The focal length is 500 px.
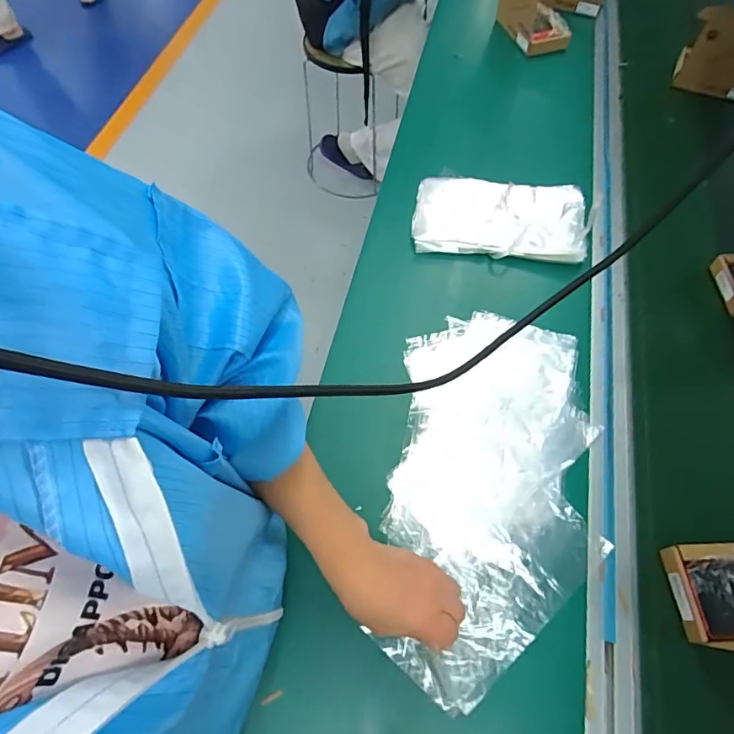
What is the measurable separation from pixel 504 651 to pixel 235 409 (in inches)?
12.58

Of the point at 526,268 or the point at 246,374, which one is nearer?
the point at 246,374

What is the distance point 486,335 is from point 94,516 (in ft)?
1.66

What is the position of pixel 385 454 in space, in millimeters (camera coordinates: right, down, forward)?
(20, 92, 516)

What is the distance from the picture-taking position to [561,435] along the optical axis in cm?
52.8

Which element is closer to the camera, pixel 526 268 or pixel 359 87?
pixel 526 268

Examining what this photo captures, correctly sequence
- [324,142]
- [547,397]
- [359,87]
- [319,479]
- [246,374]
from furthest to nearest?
[324,142] → [359,87] → [547,397] → [319,479] → [246,374]

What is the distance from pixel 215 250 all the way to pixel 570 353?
432 mm

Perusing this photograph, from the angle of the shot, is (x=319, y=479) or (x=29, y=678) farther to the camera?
(x=319, y=479)

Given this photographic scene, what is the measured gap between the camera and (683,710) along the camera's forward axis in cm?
48.6

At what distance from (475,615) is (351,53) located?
145.0 centimetres

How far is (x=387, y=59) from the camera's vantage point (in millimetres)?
1342

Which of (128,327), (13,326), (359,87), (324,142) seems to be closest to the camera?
(13,326)

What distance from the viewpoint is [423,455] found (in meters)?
0.52

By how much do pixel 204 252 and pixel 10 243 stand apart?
0.527 ft

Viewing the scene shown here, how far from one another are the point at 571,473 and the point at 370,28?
4.352 feet

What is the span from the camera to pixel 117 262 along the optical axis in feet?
0.57

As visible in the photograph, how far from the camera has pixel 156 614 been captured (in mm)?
190

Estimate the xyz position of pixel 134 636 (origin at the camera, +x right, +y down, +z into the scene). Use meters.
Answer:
(-0.086, 0.100, 0.184)

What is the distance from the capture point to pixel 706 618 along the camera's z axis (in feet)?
1.43

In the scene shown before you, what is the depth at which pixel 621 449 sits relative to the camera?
0.54m

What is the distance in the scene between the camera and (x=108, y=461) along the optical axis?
162 millimetres

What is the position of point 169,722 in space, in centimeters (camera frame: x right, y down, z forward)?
(-8.2, 14.8, 20.6)
